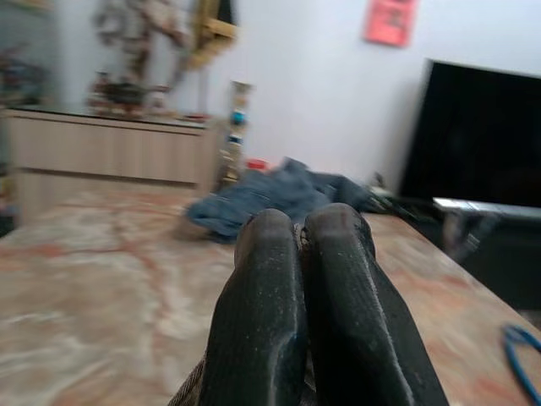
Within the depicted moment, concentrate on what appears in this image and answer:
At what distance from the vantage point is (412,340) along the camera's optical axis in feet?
0.198

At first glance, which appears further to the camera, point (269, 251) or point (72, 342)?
point (72, 342)

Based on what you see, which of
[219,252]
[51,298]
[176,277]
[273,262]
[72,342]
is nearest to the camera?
[273,262]

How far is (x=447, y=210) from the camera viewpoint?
0.820m

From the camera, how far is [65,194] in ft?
3.368

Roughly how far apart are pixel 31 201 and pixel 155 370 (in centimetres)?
92.9

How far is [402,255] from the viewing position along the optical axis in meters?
0.712

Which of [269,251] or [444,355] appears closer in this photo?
[269,251]

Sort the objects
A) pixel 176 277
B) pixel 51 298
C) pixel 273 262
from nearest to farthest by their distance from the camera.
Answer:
pixel 273 262 → pixel 51 298 → pixel 176 277

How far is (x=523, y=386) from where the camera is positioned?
385mm

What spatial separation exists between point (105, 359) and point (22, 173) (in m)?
0.888

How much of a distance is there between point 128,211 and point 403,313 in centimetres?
80.4

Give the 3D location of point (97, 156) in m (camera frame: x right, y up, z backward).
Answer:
(-0.514, 0.133, -0.991)

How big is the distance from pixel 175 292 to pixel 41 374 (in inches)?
7.12

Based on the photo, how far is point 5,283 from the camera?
18.08 inches

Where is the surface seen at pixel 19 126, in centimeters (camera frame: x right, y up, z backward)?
(-70.8, 21.2, -94.5)

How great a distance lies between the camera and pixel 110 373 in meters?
0.337

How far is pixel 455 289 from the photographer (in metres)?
0.591

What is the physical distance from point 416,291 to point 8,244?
679mm

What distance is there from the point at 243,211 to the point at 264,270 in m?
0.592

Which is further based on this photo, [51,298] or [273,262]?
[51,298]

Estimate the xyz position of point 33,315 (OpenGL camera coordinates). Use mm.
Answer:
(-287, -134, -405)

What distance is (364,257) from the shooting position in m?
0.070
